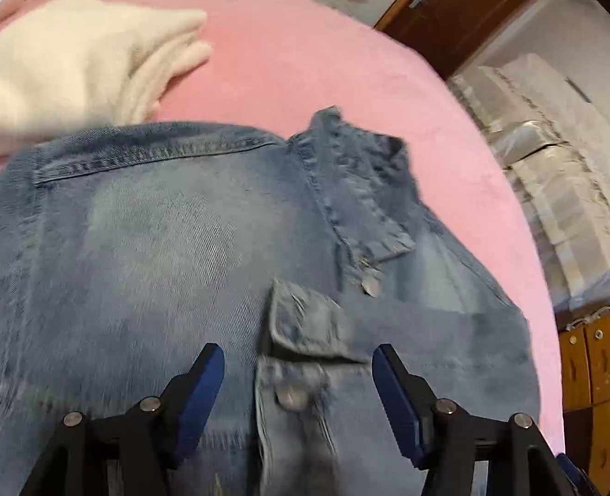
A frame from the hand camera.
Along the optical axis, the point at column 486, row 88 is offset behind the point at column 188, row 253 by 113 centimeters.
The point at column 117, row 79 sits 16 centimeters from the camera.
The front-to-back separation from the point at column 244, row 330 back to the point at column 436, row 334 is 8 centimeters.
